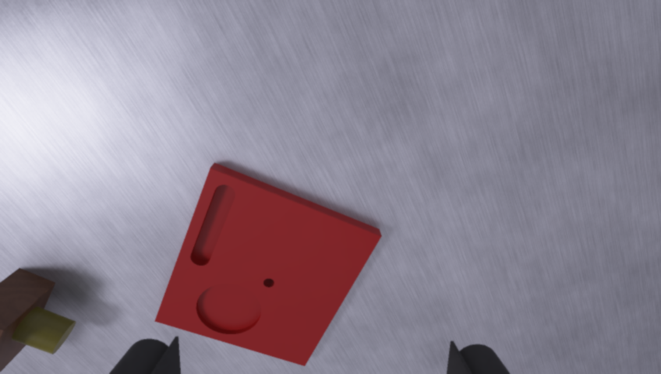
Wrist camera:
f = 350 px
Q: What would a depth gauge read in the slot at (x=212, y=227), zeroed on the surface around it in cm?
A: 0.7
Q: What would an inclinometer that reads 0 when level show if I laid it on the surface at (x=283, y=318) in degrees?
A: 0
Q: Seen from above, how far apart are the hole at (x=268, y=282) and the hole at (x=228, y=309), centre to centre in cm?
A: 4.0
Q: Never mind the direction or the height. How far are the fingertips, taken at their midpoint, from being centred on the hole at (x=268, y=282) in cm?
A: 8.6
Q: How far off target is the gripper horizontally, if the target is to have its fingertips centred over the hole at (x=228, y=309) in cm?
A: 12.3
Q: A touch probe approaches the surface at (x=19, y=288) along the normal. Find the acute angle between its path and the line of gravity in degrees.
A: 90
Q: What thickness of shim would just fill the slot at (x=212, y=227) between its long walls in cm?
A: 1.4
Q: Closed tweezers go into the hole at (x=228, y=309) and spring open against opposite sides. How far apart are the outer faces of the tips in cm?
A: 4.9
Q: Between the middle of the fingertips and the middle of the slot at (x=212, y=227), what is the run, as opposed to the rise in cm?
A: 7.7
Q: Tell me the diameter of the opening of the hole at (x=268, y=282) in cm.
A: 0.8
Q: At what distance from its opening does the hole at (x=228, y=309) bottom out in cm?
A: 0.4
